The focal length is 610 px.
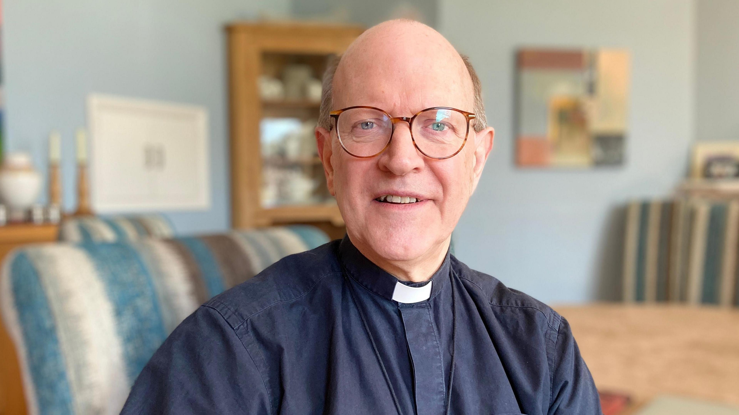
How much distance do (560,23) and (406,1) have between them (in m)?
0.83

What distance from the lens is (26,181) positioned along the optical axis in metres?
2.54

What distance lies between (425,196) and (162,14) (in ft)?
10.8

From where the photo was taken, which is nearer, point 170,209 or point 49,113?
point 49,113

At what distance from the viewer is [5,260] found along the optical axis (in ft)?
2.94

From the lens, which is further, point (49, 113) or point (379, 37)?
point (49, 113)

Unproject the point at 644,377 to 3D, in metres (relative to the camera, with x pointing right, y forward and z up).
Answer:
(0.57, 1.27, -0.35)

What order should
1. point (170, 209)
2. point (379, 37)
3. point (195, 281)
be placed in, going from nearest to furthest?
point (379, 37) < point (195, 281) < point (170, 209)

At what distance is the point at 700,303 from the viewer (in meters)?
2.57

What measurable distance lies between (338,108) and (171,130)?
10.3 feet

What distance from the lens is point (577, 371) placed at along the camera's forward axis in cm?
68

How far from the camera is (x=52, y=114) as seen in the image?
2912 millimetres

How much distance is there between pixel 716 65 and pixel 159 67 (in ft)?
9.95

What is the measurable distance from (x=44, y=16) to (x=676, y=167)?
336 cm

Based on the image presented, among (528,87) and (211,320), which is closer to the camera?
(211,320)

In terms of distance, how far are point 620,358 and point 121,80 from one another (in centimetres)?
282

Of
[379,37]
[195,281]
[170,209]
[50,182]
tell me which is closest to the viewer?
[379,37]

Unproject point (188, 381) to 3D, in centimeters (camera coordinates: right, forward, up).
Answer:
(-19, 64, -18)

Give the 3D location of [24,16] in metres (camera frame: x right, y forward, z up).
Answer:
(-1.57, 2.79, 0.87)

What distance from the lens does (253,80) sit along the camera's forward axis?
12.0ft

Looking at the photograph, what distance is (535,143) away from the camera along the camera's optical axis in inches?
126

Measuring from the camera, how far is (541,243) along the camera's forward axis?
3227 millimetres

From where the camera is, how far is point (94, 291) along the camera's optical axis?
888 millimetres
